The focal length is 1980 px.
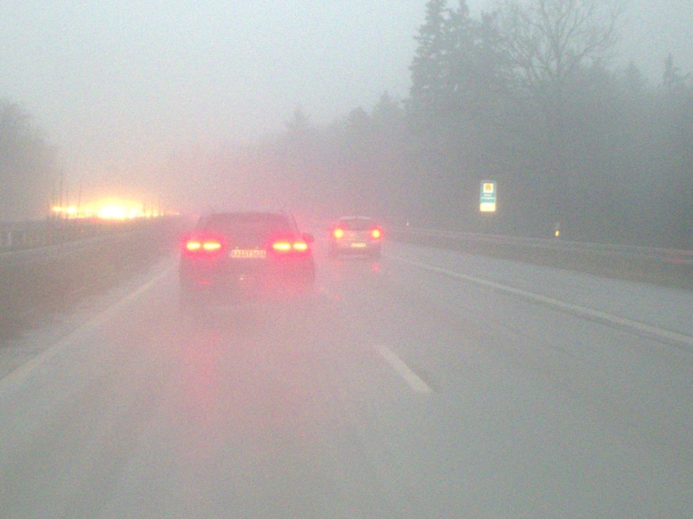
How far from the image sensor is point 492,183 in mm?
79743

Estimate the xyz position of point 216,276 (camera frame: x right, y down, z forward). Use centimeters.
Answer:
(-168, 22, 2566)

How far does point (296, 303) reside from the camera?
2576 cm

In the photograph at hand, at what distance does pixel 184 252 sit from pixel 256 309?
120cm

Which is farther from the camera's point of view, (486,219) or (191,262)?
(486,219)

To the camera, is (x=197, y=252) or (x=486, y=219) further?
(x=486, y=219)

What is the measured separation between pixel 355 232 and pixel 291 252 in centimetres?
3893

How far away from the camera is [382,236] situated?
6465 cm

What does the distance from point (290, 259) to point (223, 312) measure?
1.11 m

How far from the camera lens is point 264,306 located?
2572 cm

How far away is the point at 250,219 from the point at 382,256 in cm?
3911

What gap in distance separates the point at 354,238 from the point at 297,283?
128 feet

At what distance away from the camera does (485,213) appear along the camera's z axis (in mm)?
79829

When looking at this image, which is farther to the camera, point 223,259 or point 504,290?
point 504,290

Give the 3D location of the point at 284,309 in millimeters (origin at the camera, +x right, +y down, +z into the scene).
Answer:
(-812, 653, 25741)

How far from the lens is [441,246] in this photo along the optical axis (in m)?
79.9

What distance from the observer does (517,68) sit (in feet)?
261

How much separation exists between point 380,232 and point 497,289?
53.0ft

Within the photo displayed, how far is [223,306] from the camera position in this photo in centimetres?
2564

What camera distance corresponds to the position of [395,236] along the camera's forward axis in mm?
64637

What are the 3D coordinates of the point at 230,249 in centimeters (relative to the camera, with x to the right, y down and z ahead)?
(-151, -13, 2561)
